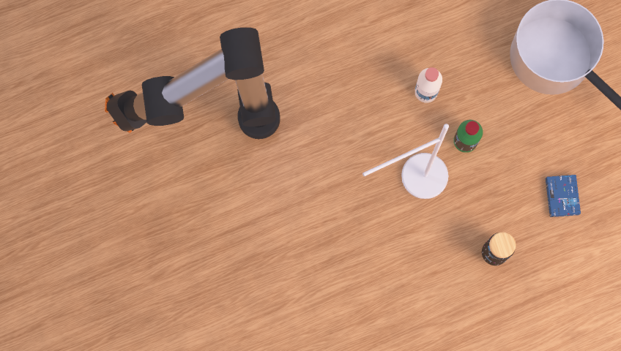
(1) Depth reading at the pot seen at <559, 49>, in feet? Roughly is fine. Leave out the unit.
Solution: 9
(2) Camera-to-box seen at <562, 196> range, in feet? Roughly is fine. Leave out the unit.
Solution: 9
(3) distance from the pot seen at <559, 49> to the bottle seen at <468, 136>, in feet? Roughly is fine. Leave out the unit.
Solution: 1
